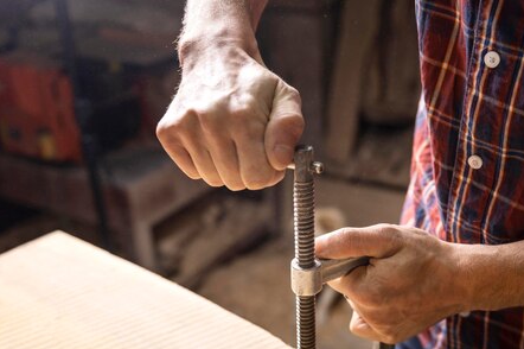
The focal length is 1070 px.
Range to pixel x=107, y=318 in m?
1.67
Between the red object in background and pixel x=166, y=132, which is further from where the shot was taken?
red object in background
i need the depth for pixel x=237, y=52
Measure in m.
1.51
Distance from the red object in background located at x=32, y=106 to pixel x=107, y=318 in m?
1.44
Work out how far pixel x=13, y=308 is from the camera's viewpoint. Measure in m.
1.70
